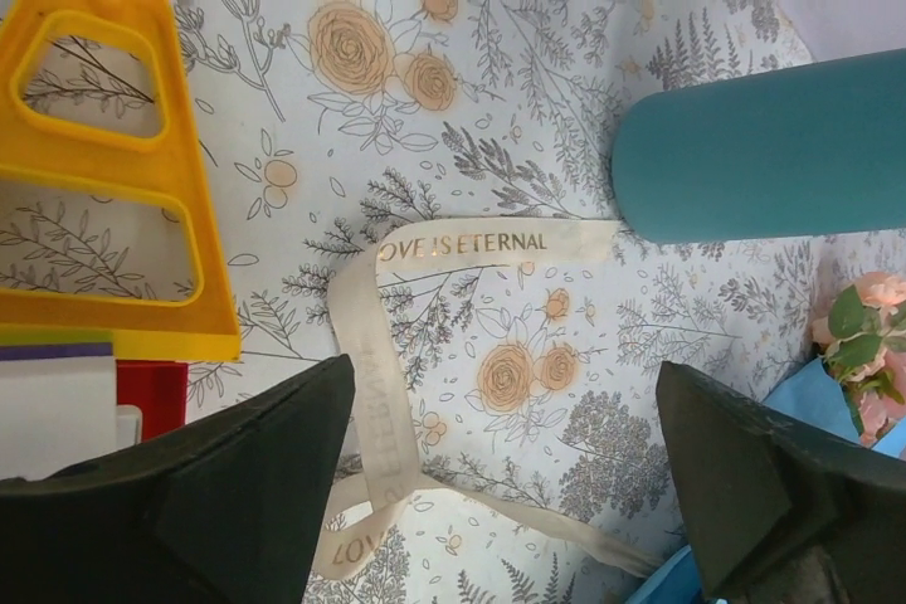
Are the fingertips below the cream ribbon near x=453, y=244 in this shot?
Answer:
Yep.
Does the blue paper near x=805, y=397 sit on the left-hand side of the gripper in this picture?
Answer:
nope
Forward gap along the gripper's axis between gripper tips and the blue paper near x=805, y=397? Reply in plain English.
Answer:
The fingertips would draw level with the blue paper near x=805, y=397 after a forward move of 17.2 cm.
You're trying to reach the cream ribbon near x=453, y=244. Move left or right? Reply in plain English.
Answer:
Relative to my fingers, the cream ribbon near x=453, y=244 is on my left.
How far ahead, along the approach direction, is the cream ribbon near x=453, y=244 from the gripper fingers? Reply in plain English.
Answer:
Along where the gripper points, the separation between its tips and the cream ribbon near x=453, y=244 is 12.2 cm.
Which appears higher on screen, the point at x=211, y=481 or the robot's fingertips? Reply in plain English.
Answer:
The robot's fingertips are higher in the 2D image.
